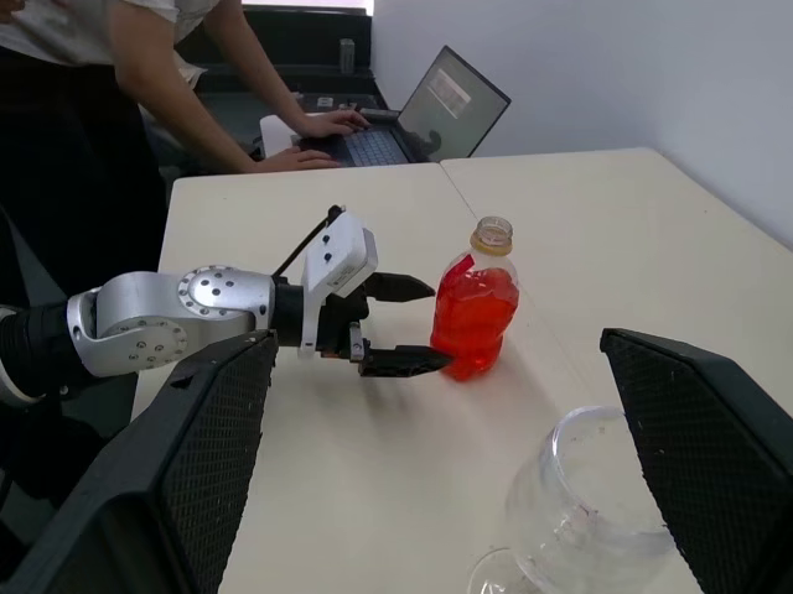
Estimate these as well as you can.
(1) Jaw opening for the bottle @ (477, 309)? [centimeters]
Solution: 6
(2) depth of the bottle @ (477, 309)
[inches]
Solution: 15
